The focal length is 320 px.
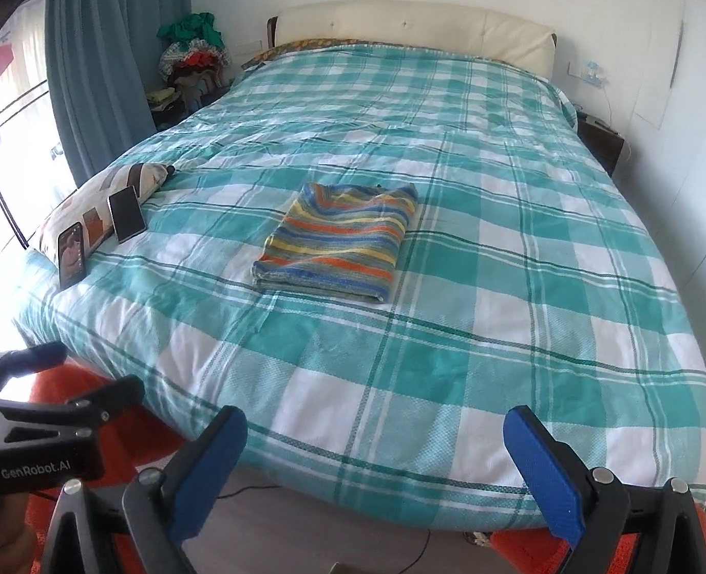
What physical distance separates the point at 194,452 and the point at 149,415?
386 millimetres

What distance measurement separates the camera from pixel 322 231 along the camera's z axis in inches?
18.65

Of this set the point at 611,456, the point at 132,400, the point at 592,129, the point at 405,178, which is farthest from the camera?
the point at 592,129

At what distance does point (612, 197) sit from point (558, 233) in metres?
0.307

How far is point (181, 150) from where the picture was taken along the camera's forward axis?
0.878 metres

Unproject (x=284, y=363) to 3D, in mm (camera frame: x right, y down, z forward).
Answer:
(-75, 81, 332)

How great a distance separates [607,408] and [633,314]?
190 mm

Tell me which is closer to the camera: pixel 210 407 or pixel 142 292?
pixel 210 407

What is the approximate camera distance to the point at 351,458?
0.262 meters

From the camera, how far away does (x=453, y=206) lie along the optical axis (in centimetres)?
52.5

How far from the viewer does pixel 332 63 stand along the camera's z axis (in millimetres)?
1387

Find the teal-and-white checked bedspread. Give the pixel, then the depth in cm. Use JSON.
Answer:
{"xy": [497, 273], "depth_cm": 41.5}

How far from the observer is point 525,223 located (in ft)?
1.634

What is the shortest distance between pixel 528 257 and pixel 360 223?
268 millimetres

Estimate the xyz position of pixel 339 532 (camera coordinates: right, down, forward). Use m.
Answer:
(-0.041, 0.551, 0.561)

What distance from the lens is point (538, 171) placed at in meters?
0.643

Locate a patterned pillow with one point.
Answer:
(107, 191)

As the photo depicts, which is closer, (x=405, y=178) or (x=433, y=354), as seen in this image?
(x=433, y=354)

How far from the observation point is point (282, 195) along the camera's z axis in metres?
0.590
